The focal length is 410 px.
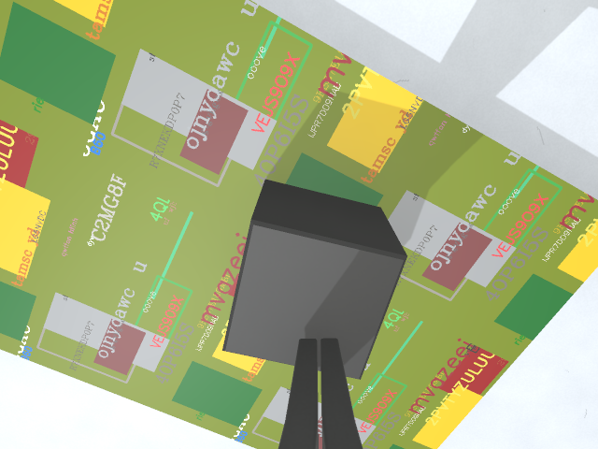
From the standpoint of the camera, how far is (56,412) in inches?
8.19

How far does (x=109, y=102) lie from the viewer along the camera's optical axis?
0.450ft

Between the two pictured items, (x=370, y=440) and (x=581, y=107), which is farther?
(x=370, y=440)

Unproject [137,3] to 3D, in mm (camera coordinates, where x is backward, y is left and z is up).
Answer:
(-126, 50, 68)

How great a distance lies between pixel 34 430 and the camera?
21.3 centimetres

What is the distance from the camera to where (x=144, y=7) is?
0.127 meters

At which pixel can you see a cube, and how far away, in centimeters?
(313, 277), 11.1 centimeters

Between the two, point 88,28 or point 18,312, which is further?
point 18,312

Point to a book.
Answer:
[178, 181]

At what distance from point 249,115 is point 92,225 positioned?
73mm

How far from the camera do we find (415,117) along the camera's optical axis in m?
0.138

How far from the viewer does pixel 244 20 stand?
0.419ft

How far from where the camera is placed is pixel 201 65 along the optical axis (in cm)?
13.3

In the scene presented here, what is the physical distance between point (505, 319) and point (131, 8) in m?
0.176

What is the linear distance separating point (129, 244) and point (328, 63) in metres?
0.098

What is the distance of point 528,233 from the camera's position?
152 millimetres

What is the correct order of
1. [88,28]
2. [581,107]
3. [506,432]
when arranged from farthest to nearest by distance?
1. [506,432]
2. [581,107]
3. [88,28]

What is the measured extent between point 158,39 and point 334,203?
3.05 inches

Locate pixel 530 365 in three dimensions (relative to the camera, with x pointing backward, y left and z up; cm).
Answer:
(-19.3, -11.0, -6.7)
